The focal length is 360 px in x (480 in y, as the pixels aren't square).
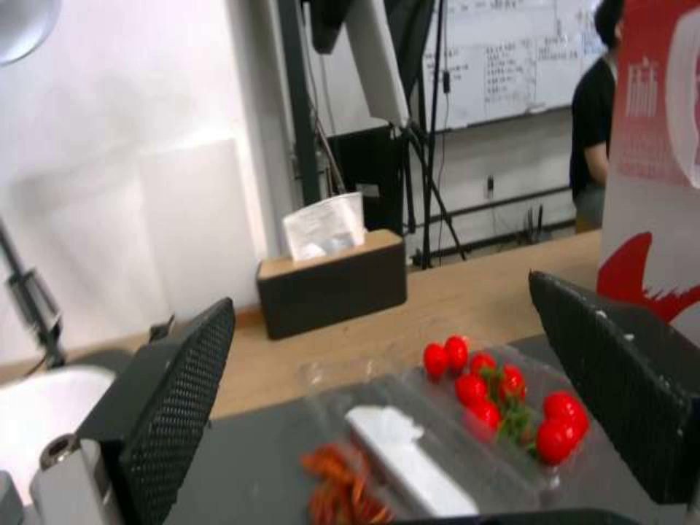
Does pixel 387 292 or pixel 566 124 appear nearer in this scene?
pixel 387 292

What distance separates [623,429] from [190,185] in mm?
566

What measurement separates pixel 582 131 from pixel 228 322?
2.077 m

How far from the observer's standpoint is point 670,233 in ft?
1.102

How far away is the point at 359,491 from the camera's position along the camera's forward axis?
26.9cm

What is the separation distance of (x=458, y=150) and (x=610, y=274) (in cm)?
237.3

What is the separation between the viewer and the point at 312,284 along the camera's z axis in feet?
1.734

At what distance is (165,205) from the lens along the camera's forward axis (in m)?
0.547

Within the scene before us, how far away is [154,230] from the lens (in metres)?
0.560

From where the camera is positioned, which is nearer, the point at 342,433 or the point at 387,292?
the point at 342,433

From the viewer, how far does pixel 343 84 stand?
8.190ft

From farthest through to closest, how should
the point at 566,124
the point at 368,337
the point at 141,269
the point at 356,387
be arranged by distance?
the point at 566,124 > the point at 141,269 > the point at 368,337 > the point at 356,387

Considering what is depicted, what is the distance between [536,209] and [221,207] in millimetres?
2832

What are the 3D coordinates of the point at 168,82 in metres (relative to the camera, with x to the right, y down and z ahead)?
(-0.282, -0.218, 0.549)

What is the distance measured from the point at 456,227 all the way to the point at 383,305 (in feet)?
7.799

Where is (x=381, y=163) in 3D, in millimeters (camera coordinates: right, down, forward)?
(234, -545, 2487)

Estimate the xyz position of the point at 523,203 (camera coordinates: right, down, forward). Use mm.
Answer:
(1391, -376, 2784)

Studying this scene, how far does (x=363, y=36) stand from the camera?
1171mm

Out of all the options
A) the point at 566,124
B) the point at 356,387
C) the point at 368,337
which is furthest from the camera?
the point at 566,124

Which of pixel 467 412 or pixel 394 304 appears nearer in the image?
pixel 467 412

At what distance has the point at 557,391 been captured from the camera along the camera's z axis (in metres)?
0.322

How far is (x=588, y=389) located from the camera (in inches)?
3.58

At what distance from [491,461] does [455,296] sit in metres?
0.298
